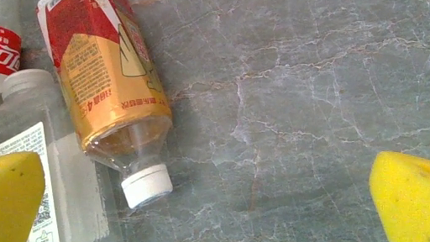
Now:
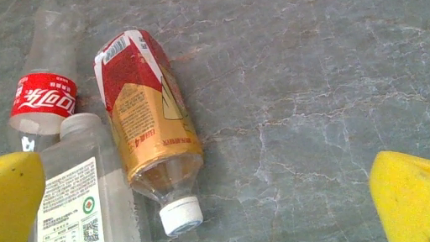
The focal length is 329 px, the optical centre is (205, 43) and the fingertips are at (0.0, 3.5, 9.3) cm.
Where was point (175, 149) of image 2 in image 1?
[137, 113]
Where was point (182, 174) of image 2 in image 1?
[148, 137]
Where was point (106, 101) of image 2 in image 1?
[53, 55]
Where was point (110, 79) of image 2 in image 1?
[56, 29]
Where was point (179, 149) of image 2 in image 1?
[141, 111]
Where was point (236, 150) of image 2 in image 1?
[211, 107]
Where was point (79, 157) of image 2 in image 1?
[24, 123]
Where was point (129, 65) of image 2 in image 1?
[78, 11]
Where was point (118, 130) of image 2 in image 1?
[68, 90]
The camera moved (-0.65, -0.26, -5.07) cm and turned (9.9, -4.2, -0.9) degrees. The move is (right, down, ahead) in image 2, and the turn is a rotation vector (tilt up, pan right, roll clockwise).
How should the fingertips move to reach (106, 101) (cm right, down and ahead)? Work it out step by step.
In image 1: (53, 55)
Lens distortion: small
With the camera's turn undone = (53, 55) rotated by (-9.9, 4.2, 0.9) degrees = (78, 109)
Parallax in x = 78 - 106 = -28 px
Pixels from centre = 78 - 205 = -127 px
Depth = (focal length * move right - pixels from centre * move ahead) / parallax = (329 * (-0.65) - (-127) * (-5.07)) / (-28) = (-213.85 - 643.89) / (-28) = -857.74 / (-28) = 30.6 cm
Right of the camera = (x - centre x) * depth / focal length = (106 - 205) * 30.6 / 329 = -9.2 cm
Down from the camera = (y - centre y) * depth / focal length = (101 - 43) * 30.6 / 329 = 5.4 cm
From the fingertips = (right, down, depth) - fingertips = (-9.2, 5.4, 30.6) - (0.0, 3.5, 9.3) = (-9.2, 1.9, 21.3) cm
Is that point where the fingertips would close? no
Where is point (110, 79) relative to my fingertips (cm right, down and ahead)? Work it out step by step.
In image 1: (56, 29)
Lens distortion: small
With the camera's turn undone = (56, 29) rotated by (-9.9, 4.2, 0.9) degrees = (83, 84)
Parallax in x = 83 - 110 = -27 px
Pixels from centre = 83 - 205 = -122 px
Depth = (focal length * move right - pixels from centre * move ahead) / parallax = (329 * (-0.65) - (-122) * (-5.07)) / (-27) = (-213.85 - 618.54) / (-27) = -832.39 / (-27) = 30.8 cm
Right of the camera = (x - centre x) * depth / focal length = (110 - 205) * 30.8 / 329 = -8.9 cm
Down from the camera = (y - centre y) * depth / focal length = (79 - 43) * 30.8 / 329 = 3.4 cm
From the fingertips = (right, down, depth) - fingertips = (-8.9, 3.4, 30.8) - (0.0, 3.5, 9.3) = (-8.9, -0.1, 21.5) cm
Is that point where the fingertips would close? no
